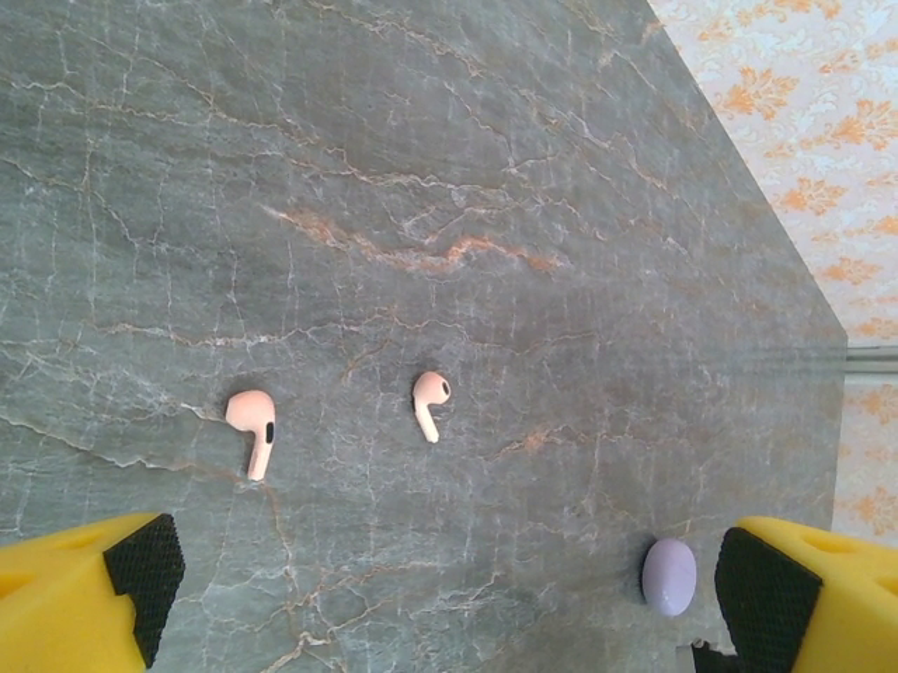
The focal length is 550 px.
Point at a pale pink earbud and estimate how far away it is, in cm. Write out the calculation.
Position in the image: (431, 389)
Endpoints: (422, 428), (436, 374)
Apparent size = sqrt((436 - 422)^2 + (428 - 374)^2) = 56 px
Physical size ≈ 2.6 cm
Depth = focal length * physical size / apparent size = 550 * 2.6 / 56 = 25.5 cm
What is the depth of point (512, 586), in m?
0.291
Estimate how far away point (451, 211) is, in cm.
27.2
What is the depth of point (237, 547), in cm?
19.8
